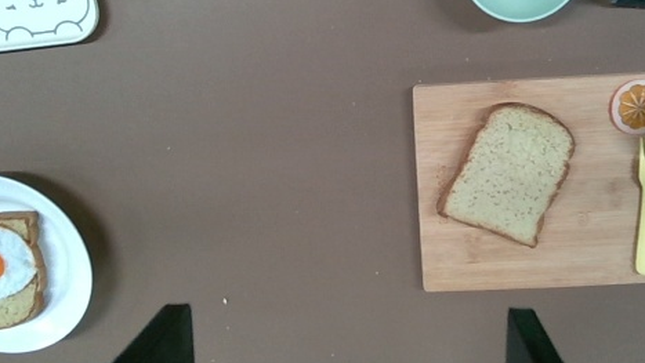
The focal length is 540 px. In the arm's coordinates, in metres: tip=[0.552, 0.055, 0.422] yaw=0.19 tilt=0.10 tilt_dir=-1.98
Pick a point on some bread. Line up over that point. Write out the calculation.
Bread: pixel (502, 192)
Where the gripper would land: (397, 105)
Offset right in the image ≈ 0.112 m
Offset up in the image ≈ -0.093 m
Image right, in the arm's axes = (cos(yaw), sin(yaw)) = (cos(0.19), sin(0.19)) = (0.982, 0.189)
Image up, in the arm's axes = (-sin(yaw), cos(yaw)) = (-0.189, 0.982)
Move = offset right × image right + offset up × image up = 0.112 × (0.982, 0.189) + (-0.093) × (-0.189, 0.982) = (0.128, -0.070) m
Goal = tip + move = (0.552, 0.055) + (0.128, -0.070) = (0.680, -0.015) m
Length of the move = √(0.128² + (-0.070)²) = 0.146 m
Lined up to begin with (within 0.02 m)? 0.146 ≥ 0.02, so no
